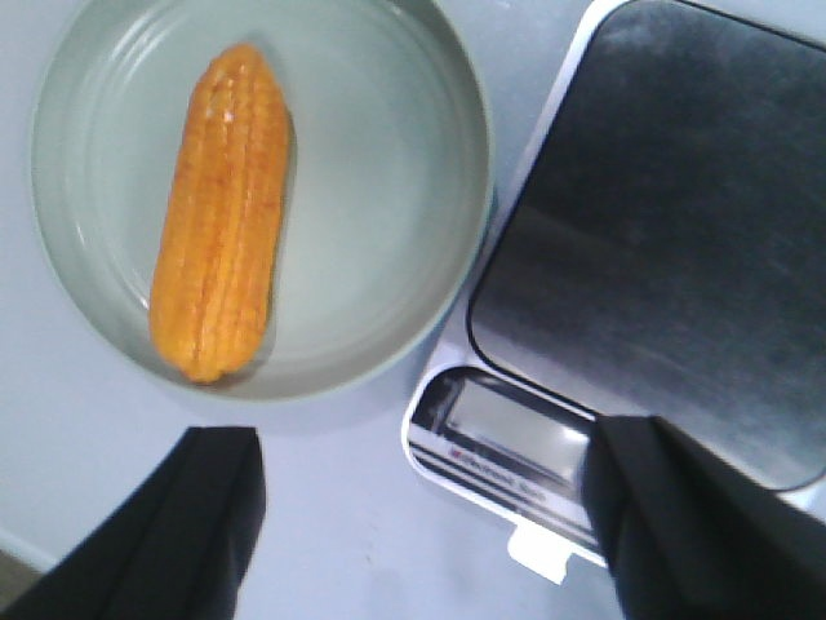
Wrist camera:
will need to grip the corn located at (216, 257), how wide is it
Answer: 4.3cm.
